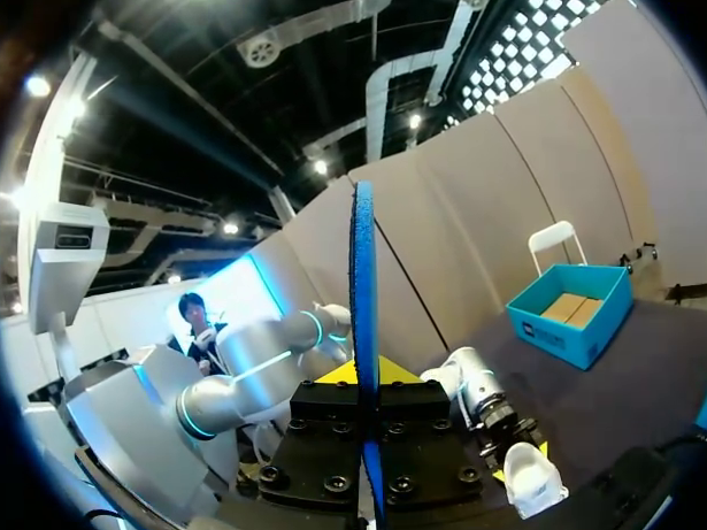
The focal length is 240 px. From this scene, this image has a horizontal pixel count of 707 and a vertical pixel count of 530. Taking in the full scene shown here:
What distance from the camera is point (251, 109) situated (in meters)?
3.318

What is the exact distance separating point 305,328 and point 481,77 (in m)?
5.867

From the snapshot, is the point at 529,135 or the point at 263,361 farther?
the point at 529,135

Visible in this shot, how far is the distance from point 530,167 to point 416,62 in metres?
3.779

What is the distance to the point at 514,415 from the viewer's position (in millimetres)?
324

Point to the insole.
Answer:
(362, 319)

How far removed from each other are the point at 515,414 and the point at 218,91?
4430 millimetres

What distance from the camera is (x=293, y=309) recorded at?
2.044 meters

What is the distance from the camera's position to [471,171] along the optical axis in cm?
171.8

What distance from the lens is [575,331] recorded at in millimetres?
377

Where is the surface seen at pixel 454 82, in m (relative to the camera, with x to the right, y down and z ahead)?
(2.208, -4.223, 4.010)

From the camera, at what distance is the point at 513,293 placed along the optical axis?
5.863ft

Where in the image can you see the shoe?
[527,474]

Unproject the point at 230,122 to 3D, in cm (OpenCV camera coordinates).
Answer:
(-219.9, -247.9, 330.5)

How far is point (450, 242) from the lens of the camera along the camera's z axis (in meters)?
1.818

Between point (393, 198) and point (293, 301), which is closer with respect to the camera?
point (393, 198)

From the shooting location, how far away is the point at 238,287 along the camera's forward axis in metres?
1.928

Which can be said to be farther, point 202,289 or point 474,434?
point 202,289

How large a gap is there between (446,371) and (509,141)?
1.971 metres
